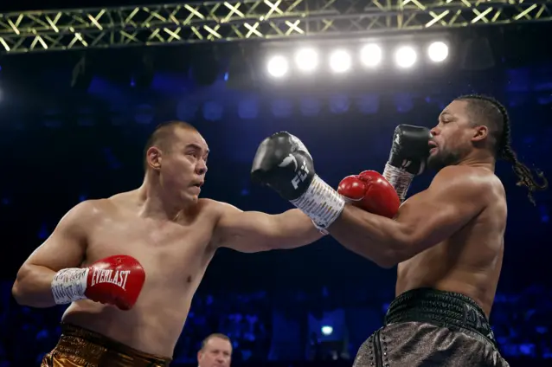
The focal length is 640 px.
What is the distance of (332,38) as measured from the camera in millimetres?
5573

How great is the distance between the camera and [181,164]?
2570mm

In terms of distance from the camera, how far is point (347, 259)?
7.16 metres

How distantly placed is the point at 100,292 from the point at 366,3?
3716 mm

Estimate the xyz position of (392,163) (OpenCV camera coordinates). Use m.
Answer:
(0.45, -0.08, 2.47)

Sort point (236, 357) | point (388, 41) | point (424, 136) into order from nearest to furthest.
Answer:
point (424, 136)
point (388, 41)
point (236, 357)

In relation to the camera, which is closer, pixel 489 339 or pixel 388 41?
pixel 489 339

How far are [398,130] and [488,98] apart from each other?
376 mm

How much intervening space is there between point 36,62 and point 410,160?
532 centimetres

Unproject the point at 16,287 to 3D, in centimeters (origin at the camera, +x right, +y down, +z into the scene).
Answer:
(-94, 38, 232)

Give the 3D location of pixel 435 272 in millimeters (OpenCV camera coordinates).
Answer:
(473, 263, 1892)

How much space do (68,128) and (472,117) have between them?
587cm

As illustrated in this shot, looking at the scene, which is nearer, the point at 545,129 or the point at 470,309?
the point at 470,309

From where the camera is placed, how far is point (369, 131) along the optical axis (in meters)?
6.86

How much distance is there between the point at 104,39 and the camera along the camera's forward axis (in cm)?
644

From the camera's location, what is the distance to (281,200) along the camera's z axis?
7.33m

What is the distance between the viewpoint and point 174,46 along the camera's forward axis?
6.12m

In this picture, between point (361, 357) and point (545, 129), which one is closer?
point (361, 357)

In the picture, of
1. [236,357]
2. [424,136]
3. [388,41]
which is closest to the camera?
[424,136]

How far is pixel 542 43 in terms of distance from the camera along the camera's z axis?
5.87 meters

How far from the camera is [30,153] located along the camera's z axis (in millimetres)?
7398

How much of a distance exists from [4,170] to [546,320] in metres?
6.29

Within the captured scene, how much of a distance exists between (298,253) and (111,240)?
498 centimetres
